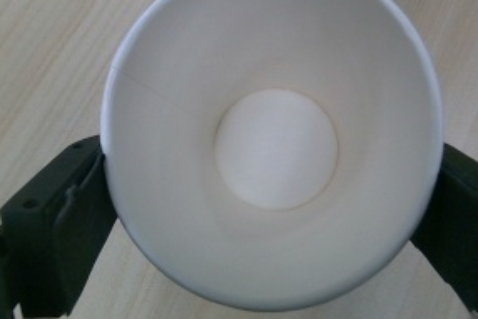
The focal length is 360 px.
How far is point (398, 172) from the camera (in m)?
0.081
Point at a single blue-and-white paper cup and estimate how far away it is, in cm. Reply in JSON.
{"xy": [273, 131], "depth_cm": 10.9}
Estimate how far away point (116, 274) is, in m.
0.174
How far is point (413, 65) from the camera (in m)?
0.077
